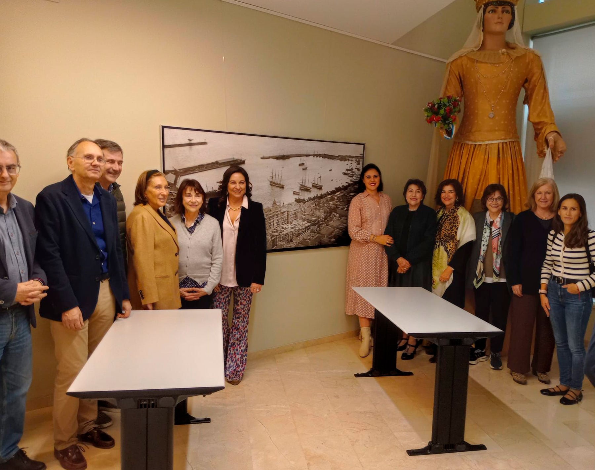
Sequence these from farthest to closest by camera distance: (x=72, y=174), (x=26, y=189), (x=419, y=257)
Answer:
(x=419, y=257) → (x=26, y=189) → (x=72, y=174)

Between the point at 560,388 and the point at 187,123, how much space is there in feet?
10.5

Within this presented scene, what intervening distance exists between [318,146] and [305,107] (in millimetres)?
326

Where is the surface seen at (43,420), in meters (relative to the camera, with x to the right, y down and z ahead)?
(-1.48, 1.08, 2.48)

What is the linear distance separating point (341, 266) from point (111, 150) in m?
2.23

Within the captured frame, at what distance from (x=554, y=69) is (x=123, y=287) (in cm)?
450

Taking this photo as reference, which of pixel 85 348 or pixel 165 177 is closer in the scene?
pixel 85 348

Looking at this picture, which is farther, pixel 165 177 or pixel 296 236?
pixel 296 236

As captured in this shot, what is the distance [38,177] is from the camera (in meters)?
2.45

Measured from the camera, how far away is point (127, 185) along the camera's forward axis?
8.98 ft

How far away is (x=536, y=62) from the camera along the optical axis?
346 cm

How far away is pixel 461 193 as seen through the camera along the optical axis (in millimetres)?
3469

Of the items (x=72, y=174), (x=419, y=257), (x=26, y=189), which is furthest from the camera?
(x=419, y=257)

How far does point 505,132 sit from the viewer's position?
3.52 meters

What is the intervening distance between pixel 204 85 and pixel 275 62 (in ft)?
2.08

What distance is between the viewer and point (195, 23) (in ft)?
9.45

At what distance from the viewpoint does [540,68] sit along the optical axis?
347 centimetres

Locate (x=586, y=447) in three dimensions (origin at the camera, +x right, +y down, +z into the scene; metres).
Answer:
(1.62, 1.19, 2.38)

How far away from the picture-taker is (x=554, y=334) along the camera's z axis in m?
2.98

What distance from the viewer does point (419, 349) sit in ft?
12.4

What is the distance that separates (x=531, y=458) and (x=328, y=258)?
2.05 metres

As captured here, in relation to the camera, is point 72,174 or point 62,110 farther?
point 62,110

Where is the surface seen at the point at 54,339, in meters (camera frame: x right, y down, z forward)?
(-1.29, 0.55, 2.25)
